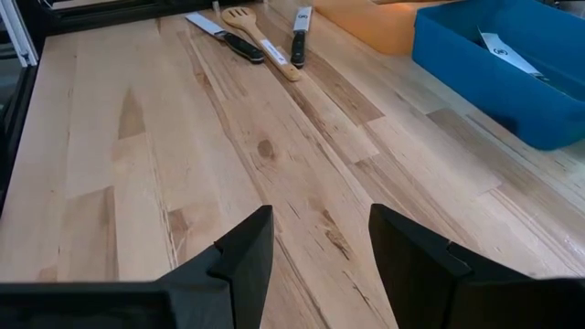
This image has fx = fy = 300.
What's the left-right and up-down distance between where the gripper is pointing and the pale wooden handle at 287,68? Left: 2.9 cm, up: 3.5 cm.
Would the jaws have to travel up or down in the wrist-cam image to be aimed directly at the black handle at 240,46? Up.
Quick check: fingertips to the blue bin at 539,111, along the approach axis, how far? 21.1 cm.
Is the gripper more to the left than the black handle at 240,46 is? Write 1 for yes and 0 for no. 0
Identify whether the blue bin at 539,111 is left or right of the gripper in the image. Right.
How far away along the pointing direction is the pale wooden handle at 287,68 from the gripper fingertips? 35.8 cm.
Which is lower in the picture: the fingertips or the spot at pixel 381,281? The spot at pixel 381,281.
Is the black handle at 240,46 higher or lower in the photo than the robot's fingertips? Higher.
